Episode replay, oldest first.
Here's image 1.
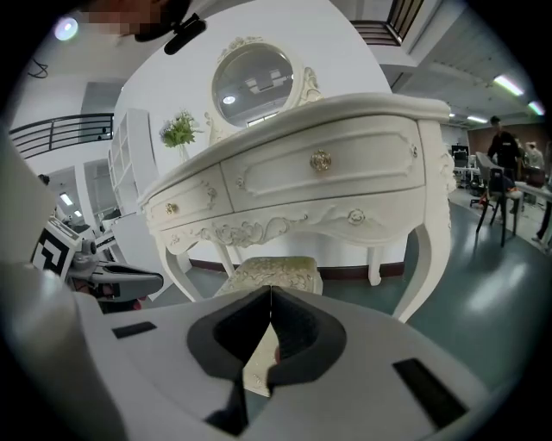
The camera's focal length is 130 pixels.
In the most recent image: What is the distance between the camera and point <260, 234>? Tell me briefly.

Roughly 275mm.

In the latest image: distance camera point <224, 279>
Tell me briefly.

1048mm or so.

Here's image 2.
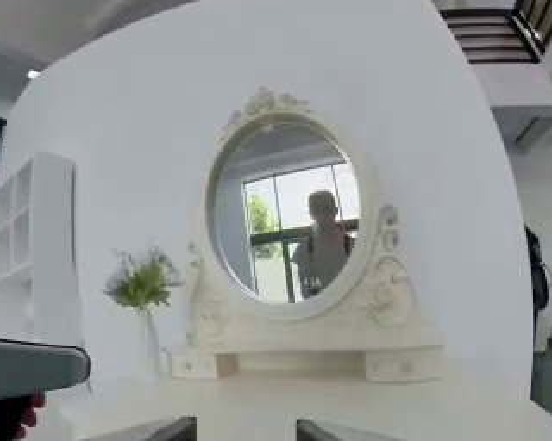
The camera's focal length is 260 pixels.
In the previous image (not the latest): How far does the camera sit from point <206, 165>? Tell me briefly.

About 258mm from the camera.

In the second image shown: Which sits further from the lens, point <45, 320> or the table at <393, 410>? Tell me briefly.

I'd go with point <45, 320>.

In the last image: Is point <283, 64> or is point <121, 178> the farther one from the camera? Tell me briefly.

Point <121, 178> is further away.

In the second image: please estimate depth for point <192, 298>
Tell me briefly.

It's roughly 764mm from the lens.

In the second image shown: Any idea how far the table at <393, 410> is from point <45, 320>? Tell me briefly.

~1462mm

